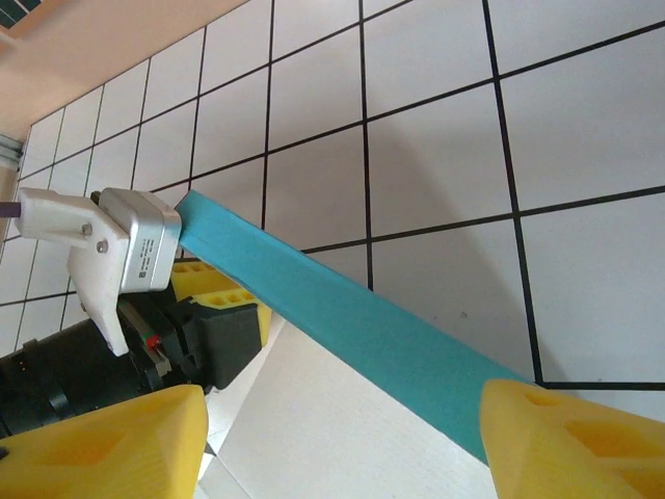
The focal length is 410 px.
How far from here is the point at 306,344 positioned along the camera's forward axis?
30.4 centimetres

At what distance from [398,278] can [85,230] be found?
18.6 centimetres

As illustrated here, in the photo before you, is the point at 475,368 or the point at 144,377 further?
the point at 144,377

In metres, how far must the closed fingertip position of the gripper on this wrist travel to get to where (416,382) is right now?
0.061

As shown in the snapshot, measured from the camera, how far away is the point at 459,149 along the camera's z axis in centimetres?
28.0

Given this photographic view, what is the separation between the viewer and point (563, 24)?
26.4cm

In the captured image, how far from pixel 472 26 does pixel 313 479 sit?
34.0cm

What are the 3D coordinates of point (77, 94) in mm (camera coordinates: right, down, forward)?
(-372, -233, 593)

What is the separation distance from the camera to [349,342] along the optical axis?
0.513 ft

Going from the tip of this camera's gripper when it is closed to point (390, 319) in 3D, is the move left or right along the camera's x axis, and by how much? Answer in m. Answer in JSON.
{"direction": "right", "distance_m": 0.020}

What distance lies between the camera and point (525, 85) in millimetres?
268

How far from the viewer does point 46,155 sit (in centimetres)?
61.0

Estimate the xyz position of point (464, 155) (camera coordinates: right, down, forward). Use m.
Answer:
(0.090, -0.067, 0.277)

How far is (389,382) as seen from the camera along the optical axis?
148 millimetres

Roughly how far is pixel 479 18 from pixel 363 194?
153 millimetres

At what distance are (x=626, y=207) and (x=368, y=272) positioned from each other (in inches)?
6.20

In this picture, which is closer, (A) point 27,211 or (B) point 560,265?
(A) point 27,211

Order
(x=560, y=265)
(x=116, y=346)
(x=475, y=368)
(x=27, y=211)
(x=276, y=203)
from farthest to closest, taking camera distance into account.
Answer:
(x=276, y=203), (x=560, y=265), (x=116, y=346), (x=27, y=211), (x=475, y=368)

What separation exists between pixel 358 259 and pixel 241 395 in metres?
0.142

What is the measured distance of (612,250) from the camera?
0.726ft

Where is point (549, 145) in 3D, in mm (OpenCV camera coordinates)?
(134, -67, 251)

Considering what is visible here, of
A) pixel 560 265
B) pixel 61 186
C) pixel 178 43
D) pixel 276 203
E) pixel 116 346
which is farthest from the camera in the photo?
pixel 61 186

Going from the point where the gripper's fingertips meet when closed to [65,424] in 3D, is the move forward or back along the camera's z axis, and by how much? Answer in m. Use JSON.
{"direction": "back", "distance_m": 0.021}

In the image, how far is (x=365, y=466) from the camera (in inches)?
10.25

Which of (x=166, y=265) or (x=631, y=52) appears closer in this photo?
(x=166, y=265)

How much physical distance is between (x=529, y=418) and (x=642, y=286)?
7.44 inches

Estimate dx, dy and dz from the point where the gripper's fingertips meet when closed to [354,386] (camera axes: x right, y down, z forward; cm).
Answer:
(1.3, 5.5, 18.4)
